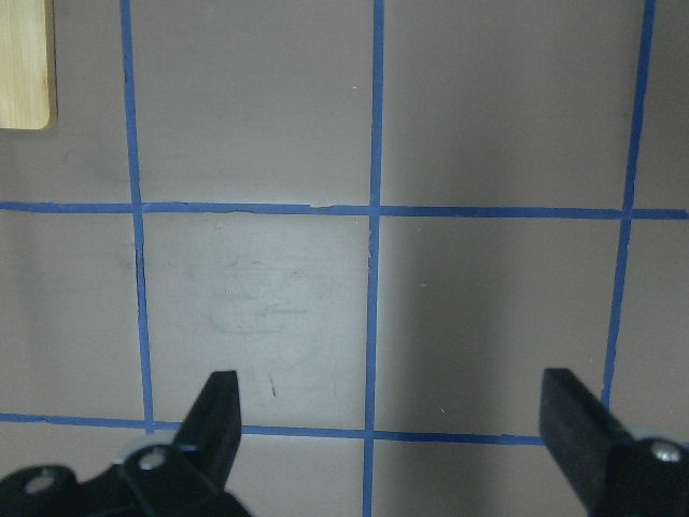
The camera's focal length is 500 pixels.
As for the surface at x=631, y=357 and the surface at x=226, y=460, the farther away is the surface at x=631, y=357.
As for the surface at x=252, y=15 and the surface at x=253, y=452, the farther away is the surface at x=253, y=452.
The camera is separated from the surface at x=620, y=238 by 48.5 cm.
